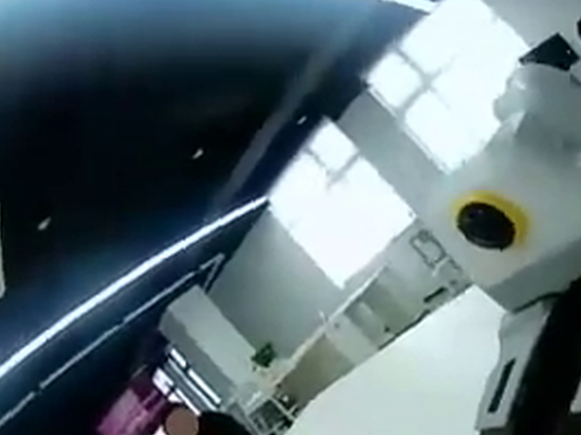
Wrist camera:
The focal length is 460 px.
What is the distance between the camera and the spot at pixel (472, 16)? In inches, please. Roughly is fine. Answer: 158 inches
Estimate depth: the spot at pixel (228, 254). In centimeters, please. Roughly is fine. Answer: 644 centimeters
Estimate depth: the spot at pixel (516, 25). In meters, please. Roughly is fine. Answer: 3.78 meters
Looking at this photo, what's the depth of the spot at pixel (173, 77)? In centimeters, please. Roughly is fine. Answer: 287 centimeters
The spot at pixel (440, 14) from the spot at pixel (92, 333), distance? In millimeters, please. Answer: 4957 millimeters
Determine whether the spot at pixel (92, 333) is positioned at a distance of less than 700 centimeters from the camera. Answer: yep
